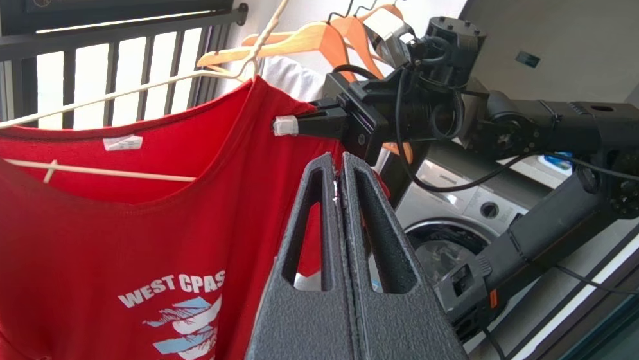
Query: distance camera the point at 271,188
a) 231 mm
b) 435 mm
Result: b
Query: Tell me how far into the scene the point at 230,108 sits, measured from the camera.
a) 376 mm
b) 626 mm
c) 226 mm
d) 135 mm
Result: a
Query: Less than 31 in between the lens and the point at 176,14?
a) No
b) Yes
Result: a
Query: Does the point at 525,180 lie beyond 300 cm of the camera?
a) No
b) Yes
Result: a
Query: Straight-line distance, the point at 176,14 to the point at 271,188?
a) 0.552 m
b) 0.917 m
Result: b
